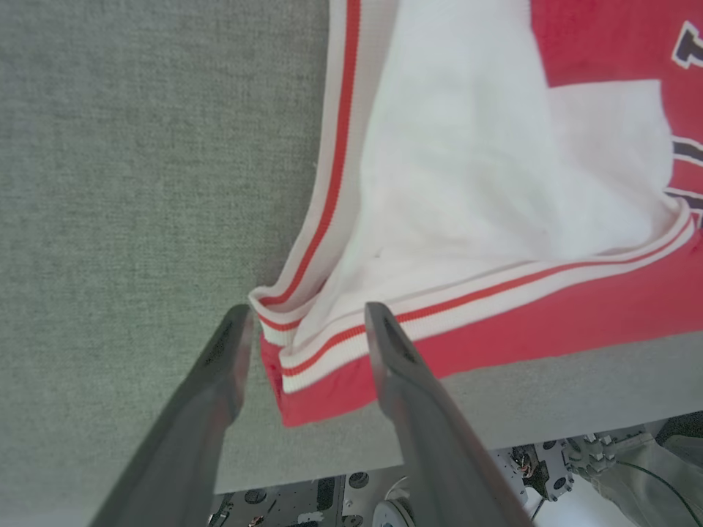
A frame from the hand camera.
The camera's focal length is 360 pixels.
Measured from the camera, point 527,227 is 5.9in away.
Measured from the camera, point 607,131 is 5.8in away.
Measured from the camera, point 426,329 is 6.4in away.
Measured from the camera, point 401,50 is 4.2in away.
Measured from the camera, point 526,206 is 5.6in away.
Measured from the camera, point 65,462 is 5.3in away.
